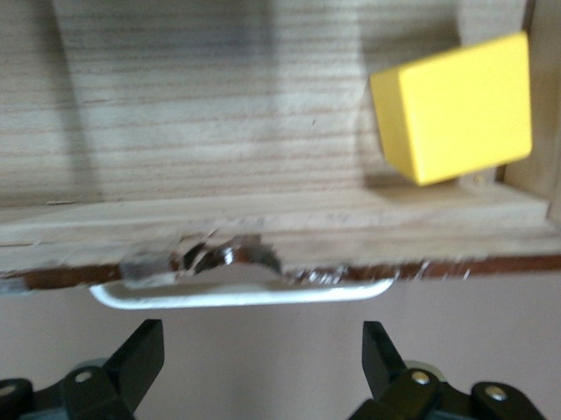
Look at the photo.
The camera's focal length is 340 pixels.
| the yellow block L/R of the fingertips | right |
| Image-frame vertical shift to point the jaws at the yellow block | up |
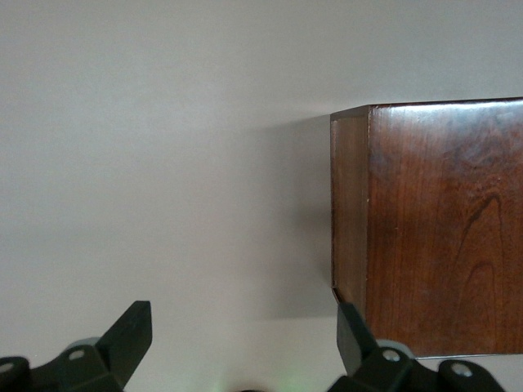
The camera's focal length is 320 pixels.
| the block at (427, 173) L/R of the fingertips | right |
| Image-frame vertical shift to point the jaws at the block | up |
